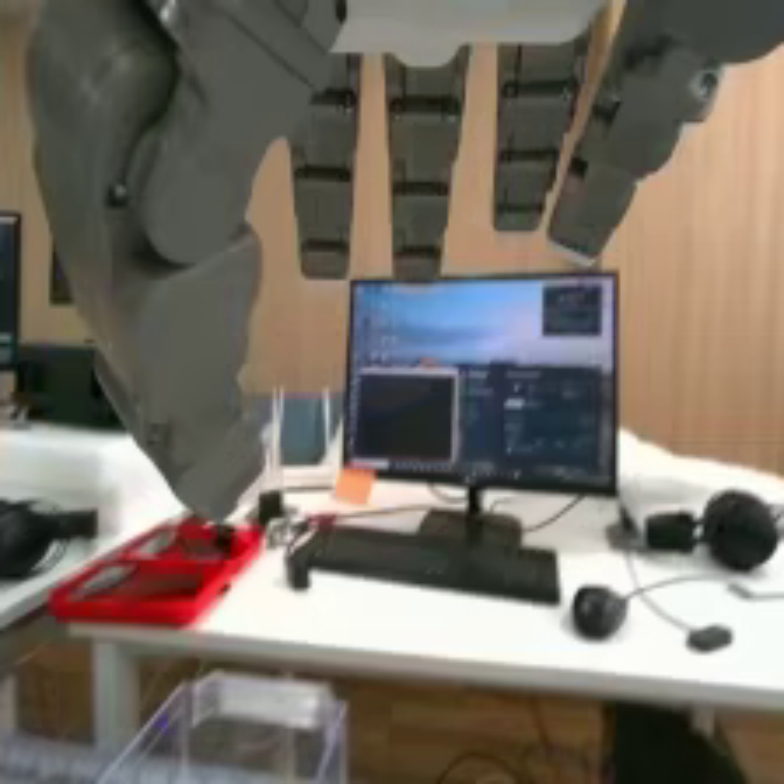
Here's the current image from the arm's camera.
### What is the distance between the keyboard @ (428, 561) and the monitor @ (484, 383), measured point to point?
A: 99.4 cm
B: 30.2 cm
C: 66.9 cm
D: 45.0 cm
B

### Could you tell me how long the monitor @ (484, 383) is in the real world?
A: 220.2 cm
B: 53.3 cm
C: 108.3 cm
B

